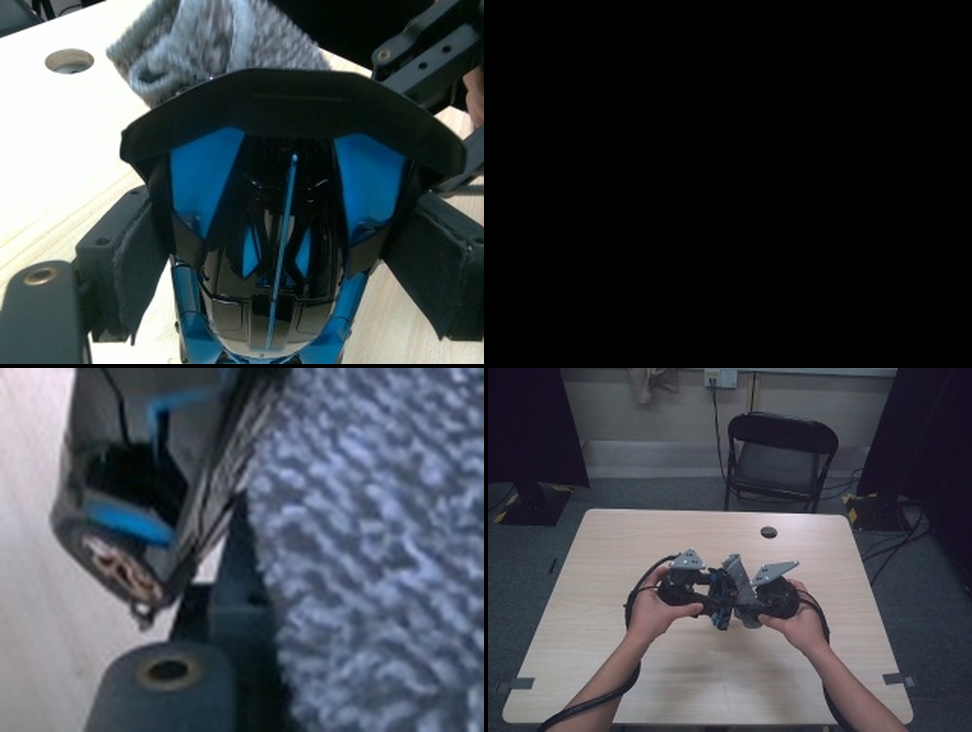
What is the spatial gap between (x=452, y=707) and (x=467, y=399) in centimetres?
2.6

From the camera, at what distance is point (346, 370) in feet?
0.23

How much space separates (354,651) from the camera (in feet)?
0.23

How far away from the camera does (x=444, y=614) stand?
6.9 cm

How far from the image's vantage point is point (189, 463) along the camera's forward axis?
10.6 centimetres

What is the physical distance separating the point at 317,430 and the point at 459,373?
1.4 cm

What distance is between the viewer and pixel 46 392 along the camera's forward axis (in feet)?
0.83

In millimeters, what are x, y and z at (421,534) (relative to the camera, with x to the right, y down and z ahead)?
(16, -1, 69)

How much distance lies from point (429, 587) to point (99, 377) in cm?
4.9

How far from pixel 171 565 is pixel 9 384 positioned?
14.9cm

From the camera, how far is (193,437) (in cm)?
10.0

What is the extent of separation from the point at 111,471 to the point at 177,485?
0.035 ft

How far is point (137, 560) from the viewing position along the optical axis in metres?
0.13

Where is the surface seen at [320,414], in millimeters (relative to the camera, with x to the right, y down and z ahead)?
(7, -12, 72)

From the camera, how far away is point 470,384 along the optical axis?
6.6cm

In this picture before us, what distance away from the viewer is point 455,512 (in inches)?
2.68

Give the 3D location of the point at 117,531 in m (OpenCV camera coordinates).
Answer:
(-0.018, -0.003, 0.126)
